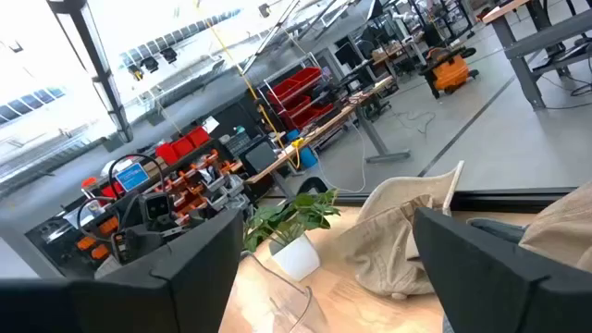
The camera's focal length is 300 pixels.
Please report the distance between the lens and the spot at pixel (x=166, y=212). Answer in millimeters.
About 598 mm.

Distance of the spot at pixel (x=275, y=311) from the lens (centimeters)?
About 46.4 cm.

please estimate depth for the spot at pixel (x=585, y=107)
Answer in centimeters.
About 193.4 cm.

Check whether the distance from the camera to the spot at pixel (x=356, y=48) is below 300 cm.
Nope.

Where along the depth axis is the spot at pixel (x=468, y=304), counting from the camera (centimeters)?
About 7.6 cm.

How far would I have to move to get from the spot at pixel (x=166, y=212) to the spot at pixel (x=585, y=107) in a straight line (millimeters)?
About 2587 mm.

